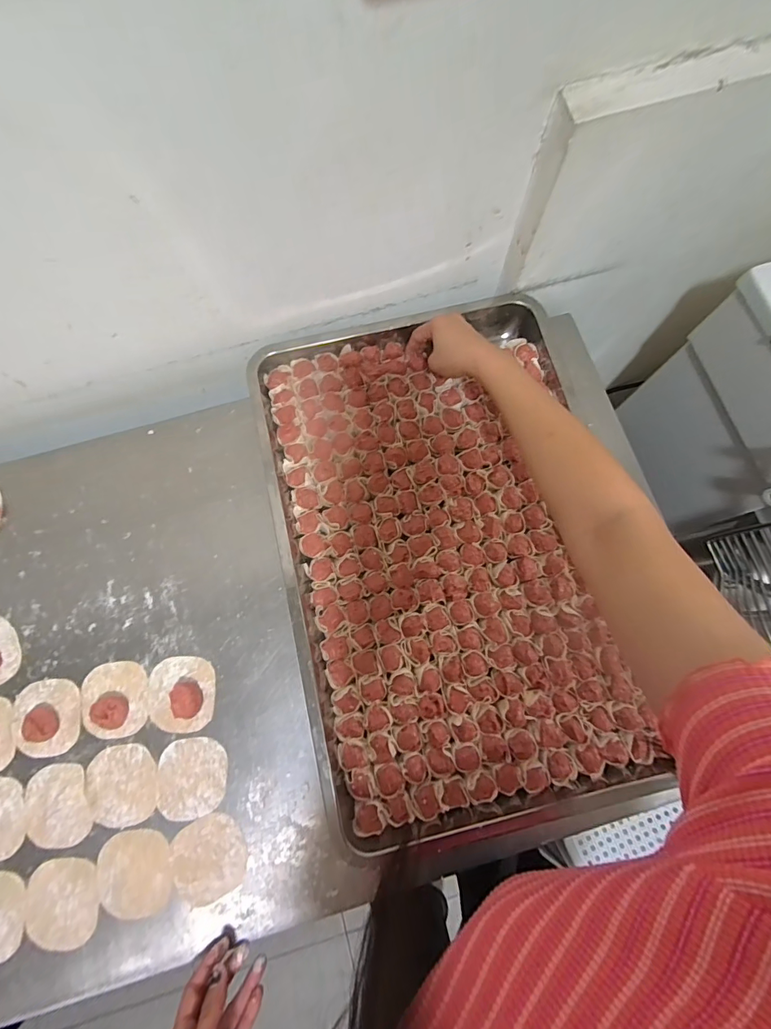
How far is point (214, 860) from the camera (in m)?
0.460
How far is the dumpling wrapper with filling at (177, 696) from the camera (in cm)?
49.3
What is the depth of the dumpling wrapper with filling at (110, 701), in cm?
49.5
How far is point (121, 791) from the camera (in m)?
0.479
